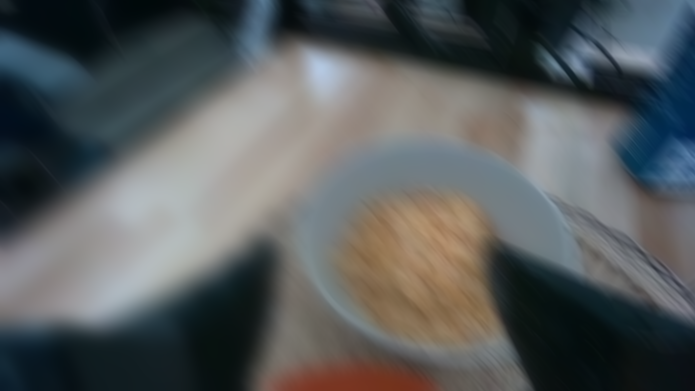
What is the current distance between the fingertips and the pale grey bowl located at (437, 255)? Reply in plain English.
roughly 5.5 inches

